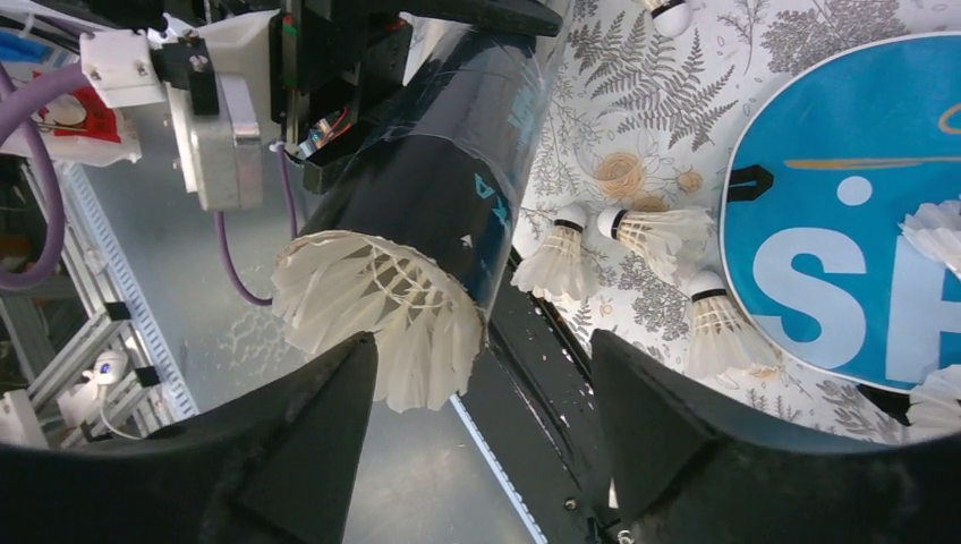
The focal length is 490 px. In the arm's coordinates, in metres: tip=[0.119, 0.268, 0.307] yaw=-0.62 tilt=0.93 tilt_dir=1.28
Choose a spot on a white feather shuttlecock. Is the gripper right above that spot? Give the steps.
White feather shuttlecock: at (665, 235)
Going straight down, the gripper lands at: (482, 337)
Error right in the picture ≈ 0.038 m
Error up in the picture ≈ 0.045 m
Picture right, in the arm's axes = (cos(yaw), sin(yaw)) = (cos(-0.62), sin(-0.62)) = (0.814, -0.581)
Picture up, in the arm's axes = (-sin(yaw), cos(yaw)) = (0.581, 0.814)
Move = error right * picture right + error up * picture up = 0.038 * (0.814, -0.581) + 0.045 * (0.581, 0.814) = (0.057, 0.015) m
New position = tip + move = (0.119, 0.268) + (0.057, 0.015) = (0.176, 0.283) m
Length of the move = sqrt(0.057^2 + 0.015^2) = 0.059 m
Lined up (within 0.02 m)? 0.059 >= 0.02, so no
